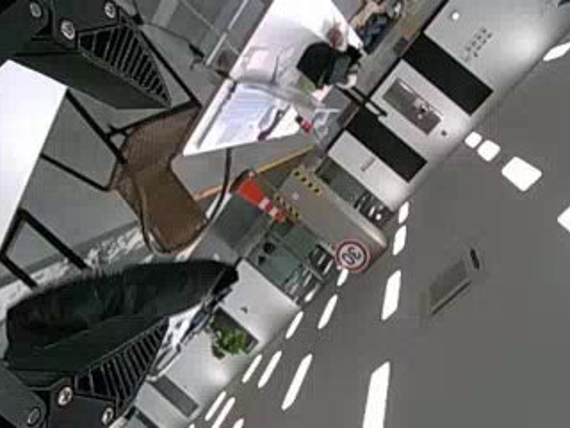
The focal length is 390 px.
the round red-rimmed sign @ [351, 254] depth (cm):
529
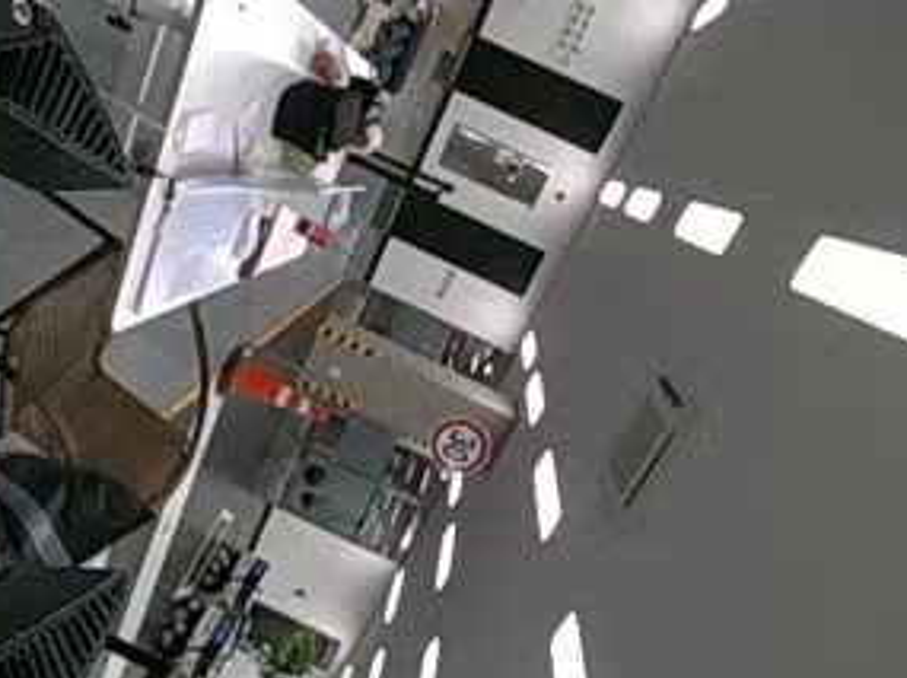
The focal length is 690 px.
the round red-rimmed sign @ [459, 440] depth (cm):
528
